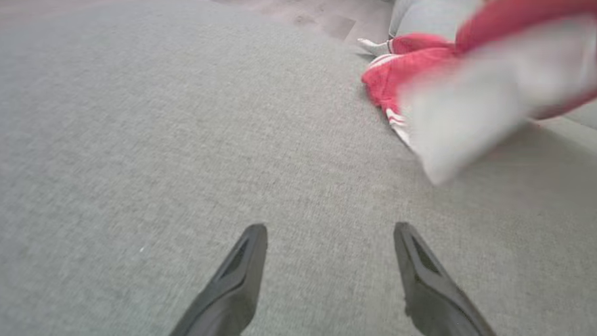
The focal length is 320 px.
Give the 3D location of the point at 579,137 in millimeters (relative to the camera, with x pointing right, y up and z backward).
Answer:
(306, 35, -323)

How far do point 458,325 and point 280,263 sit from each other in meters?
0.094

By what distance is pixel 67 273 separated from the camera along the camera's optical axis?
131 millimetres

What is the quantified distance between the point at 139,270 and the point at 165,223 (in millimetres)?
25

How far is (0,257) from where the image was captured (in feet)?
0.433

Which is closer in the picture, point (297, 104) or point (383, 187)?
point (383, 187)

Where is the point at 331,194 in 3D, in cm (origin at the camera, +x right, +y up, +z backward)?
(1.9, -1.5, -18.1)

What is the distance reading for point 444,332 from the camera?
0.214 feet

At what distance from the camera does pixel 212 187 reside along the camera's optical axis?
17.2 cm

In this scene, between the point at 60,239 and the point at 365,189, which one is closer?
the point at 60,239

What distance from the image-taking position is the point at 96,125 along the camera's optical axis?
193 mm

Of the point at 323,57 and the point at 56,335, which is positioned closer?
the point at 56,335

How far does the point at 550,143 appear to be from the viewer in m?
0.284

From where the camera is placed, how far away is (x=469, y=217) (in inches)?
7.24

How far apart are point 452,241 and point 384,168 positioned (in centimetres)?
6.2

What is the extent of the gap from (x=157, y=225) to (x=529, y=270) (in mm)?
196

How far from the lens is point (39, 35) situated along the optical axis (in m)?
0.269

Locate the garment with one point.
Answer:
(414, 75)
